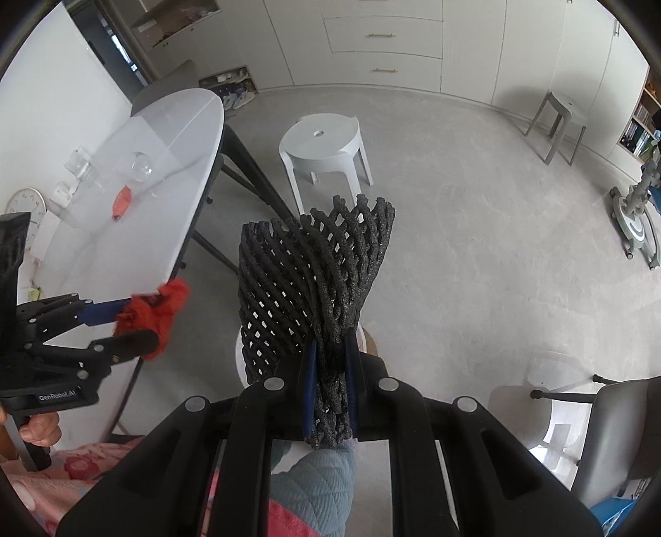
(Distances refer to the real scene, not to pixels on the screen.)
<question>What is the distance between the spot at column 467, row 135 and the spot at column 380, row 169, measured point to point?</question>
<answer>655 millimetres</answer>
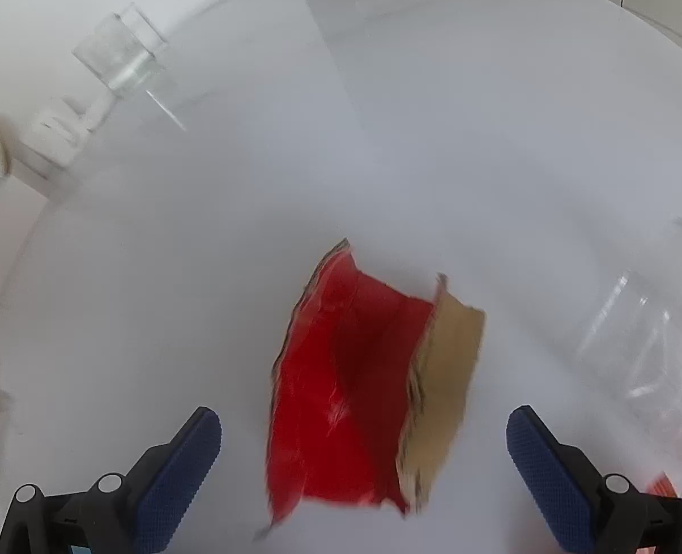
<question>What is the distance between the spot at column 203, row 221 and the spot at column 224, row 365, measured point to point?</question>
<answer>97 millimetres</answer>
